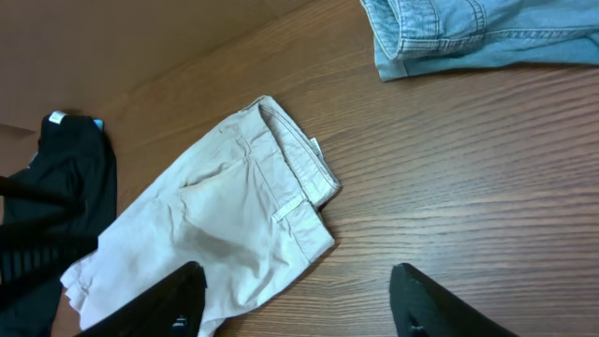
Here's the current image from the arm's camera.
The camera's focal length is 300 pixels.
### What's the depth of point (500,178) in this frame? No need to be exact.
Approximately 13 inches.

### What's the depth of point (522,35) in this frame? No need to be exact.
Approximately 13 inches.

### What's the depth of point (200,295) in this frame? No need to be exact.
Approximately 4 inches.

